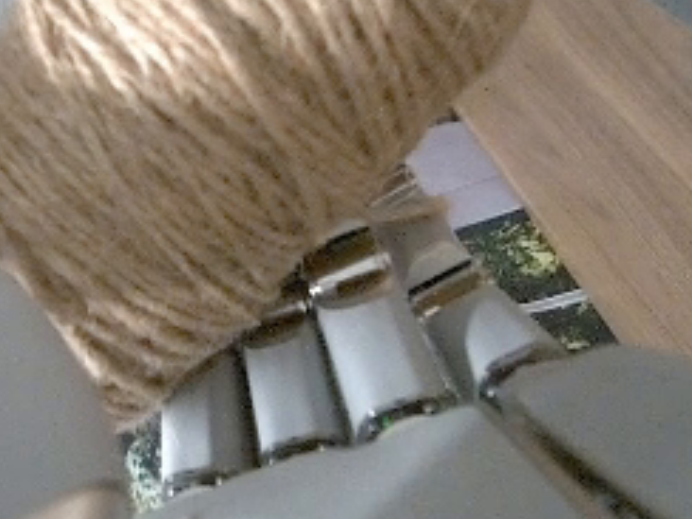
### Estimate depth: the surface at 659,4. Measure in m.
Approximately 0.476 metres.

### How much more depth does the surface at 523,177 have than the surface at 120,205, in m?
Approximately 0.627 metres.

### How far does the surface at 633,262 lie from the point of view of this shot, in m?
Approximately 0.573 metres.

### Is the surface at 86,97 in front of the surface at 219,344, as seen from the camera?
Yes.

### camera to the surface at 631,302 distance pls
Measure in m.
Approximately 0.590 metres.

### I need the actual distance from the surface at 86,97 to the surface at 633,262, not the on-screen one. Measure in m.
Approximately 0.551 metres.

